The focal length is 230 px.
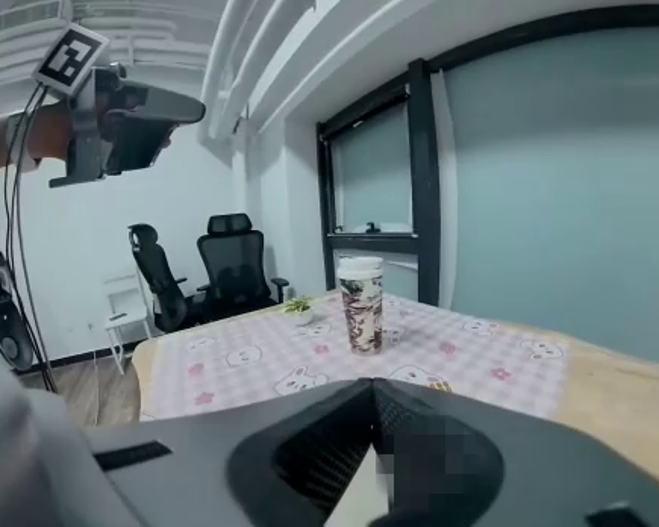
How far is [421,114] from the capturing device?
0.849 meters

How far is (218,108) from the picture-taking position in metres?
1.747

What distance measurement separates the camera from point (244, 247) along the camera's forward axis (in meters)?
1.830

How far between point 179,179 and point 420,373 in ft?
8.123

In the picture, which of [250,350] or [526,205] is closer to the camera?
[250,350]

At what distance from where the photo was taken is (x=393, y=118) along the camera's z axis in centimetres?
109.1

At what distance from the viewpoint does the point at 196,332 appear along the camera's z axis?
2.028 feet

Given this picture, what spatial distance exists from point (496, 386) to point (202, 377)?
1.712 ft

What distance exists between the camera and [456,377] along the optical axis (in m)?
0.313

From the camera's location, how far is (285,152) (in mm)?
1496

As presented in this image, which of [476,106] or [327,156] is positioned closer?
[476,106]

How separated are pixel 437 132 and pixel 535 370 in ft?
3.367

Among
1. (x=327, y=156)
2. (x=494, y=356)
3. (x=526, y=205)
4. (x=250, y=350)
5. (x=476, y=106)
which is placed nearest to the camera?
(x=494, y=356)

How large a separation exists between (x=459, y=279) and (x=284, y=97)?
1659mm

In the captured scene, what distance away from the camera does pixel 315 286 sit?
1.745 meters

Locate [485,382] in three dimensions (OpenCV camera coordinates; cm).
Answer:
(23.9, 19.4, 28.3)

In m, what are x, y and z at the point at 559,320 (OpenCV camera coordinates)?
(0.842, 0.219, 0.570)

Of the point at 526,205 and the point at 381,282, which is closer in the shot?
the point at 381,282

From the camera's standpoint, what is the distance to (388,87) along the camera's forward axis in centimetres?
99.9

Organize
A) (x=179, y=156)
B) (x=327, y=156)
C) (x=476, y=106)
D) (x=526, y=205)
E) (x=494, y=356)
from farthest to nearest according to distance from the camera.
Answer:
1. (x=179, y=156)
2. (x=327, y=156)
3. (x=476, y=106)
4. (x=526, y=205)
5. (x=494, y=356)

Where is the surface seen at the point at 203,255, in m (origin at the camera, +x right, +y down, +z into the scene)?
(-0.937, -0.061, 1.666)

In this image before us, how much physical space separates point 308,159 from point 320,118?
0.998 ft

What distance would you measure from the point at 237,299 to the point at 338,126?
4.756ft
